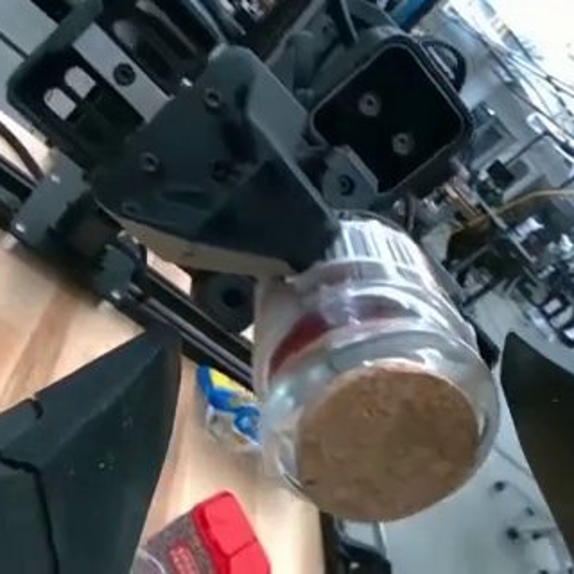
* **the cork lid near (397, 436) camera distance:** 9cm
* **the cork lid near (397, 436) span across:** 3cm
